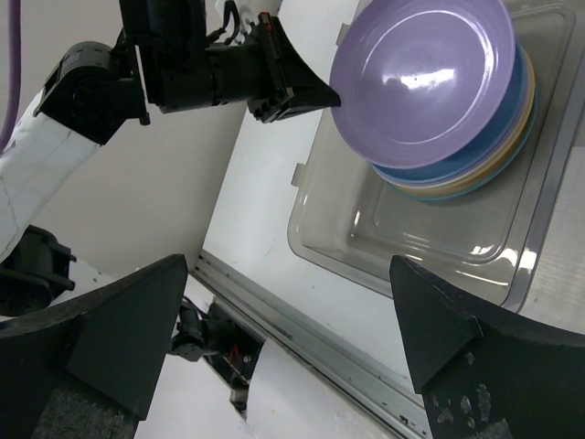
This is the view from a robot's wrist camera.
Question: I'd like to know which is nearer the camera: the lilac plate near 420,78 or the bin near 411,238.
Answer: I'd say the lilac plate.

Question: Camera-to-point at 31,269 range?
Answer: It's 40.0cm away.

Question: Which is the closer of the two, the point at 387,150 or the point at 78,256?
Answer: The point at 387,150 is the nearer one.

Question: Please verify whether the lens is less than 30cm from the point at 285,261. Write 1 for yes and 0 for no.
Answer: 0

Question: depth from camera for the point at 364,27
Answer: Close to 39.5cm.

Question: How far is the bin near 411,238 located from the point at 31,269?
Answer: 45.0cm or so.

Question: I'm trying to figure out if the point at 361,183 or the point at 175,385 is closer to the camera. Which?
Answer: Closer: the point at 361,183

